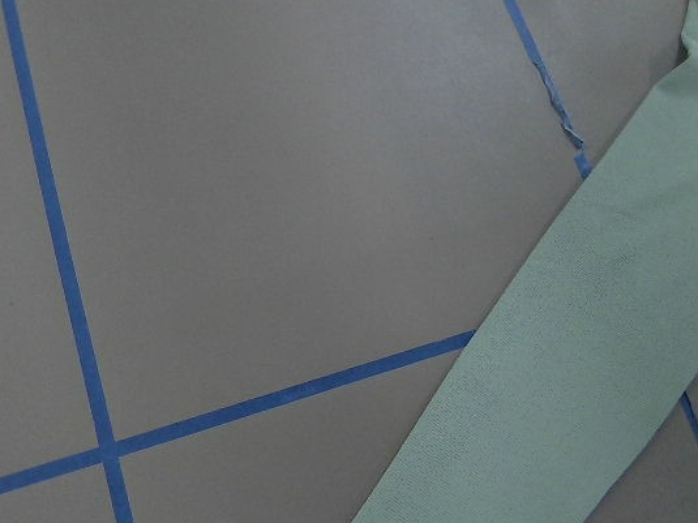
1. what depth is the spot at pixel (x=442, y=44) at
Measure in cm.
51
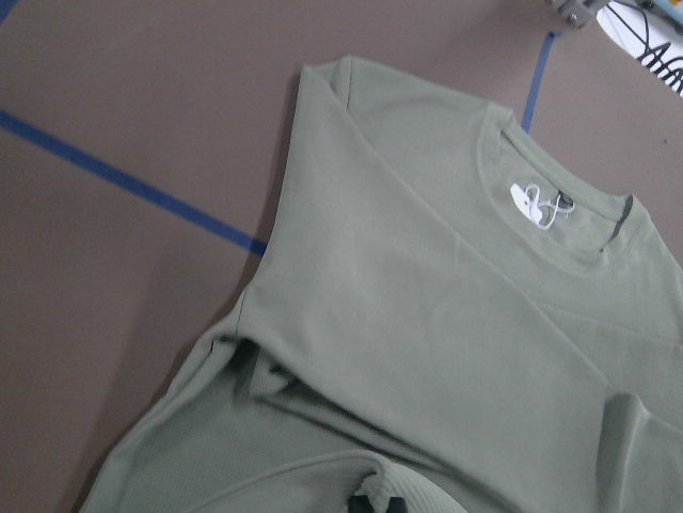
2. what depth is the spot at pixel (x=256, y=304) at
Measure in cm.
33
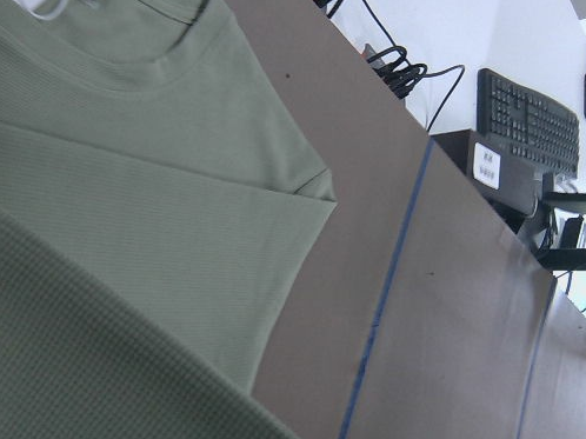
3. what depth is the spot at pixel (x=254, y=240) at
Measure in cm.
43
